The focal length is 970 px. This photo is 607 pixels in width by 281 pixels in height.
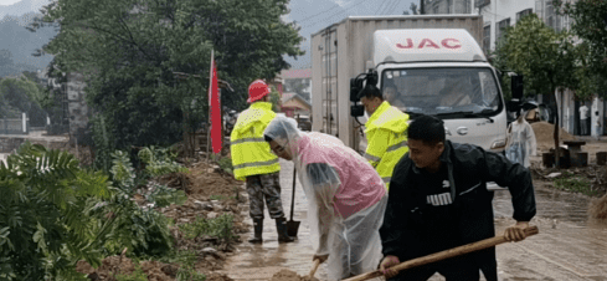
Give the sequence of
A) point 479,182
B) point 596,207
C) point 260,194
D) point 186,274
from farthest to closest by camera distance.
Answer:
point 596,207 → point 260,194 → point 186,274 → point 479,182

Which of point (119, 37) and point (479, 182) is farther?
point (119, 37)

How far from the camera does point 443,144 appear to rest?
17.5 feet

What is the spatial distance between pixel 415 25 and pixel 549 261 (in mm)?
8345

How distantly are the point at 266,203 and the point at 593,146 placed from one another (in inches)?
983

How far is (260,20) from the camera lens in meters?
33.4

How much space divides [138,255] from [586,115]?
121 feet

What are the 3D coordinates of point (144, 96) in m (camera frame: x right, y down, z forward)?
(-5.20, -1.43, 32.04)

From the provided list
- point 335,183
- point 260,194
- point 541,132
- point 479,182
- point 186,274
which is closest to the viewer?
point 479,182

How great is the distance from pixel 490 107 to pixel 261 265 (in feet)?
21.0

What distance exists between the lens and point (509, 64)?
1037 inches

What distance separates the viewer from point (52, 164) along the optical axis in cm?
604

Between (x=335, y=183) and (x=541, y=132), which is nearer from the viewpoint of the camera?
(x=335, y=183)

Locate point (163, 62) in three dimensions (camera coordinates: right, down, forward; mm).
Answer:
(-4508, -2480, 31516)

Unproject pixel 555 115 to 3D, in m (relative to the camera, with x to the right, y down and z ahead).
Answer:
(5.58, -0.56, 21.62)

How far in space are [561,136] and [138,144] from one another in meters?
14.1

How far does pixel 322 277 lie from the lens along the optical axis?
28.9 ft

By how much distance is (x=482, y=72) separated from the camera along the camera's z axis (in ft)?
51.2

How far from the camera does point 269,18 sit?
1332 inches

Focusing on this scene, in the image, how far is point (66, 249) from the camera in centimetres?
606

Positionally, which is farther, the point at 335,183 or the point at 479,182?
the point at 335,183

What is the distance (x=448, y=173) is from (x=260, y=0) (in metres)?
28.9
